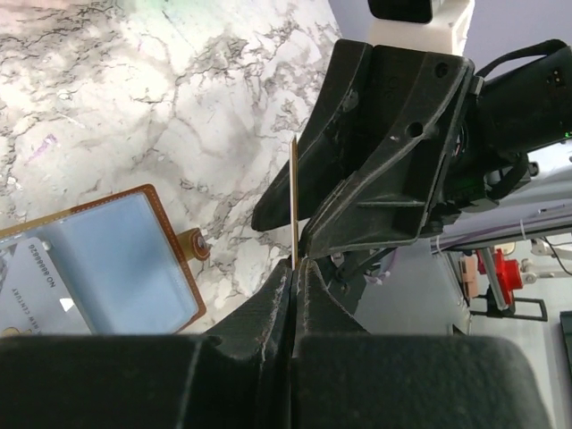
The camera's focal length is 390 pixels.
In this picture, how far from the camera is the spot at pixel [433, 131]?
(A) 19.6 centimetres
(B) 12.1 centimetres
A
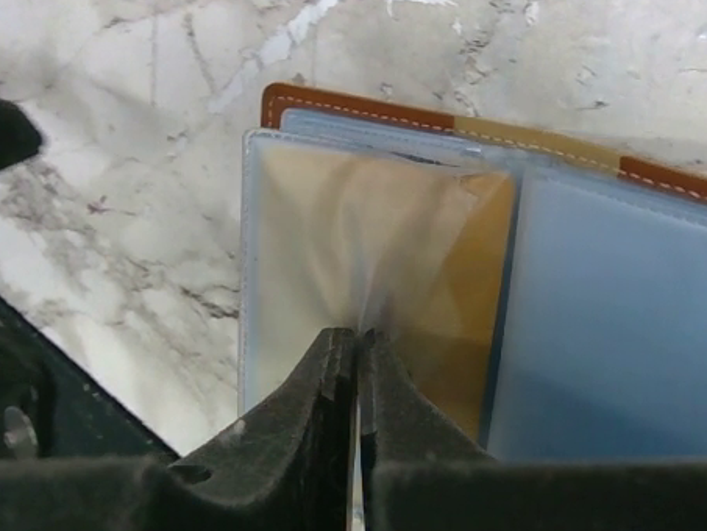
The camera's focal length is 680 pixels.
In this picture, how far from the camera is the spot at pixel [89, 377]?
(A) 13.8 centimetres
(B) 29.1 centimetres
B
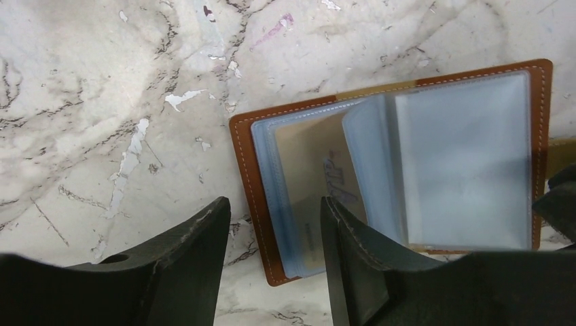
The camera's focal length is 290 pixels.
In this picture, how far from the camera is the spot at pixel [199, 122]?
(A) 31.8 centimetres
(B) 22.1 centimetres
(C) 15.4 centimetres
C
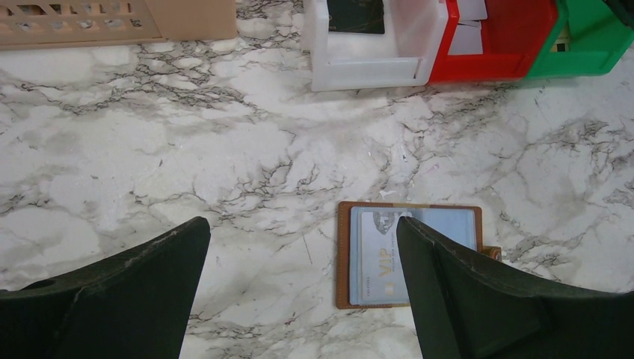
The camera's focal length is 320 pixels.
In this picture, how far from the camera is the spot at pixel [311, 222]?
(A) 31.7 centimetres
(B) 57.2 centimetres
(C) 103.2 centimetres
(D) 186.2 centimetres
A
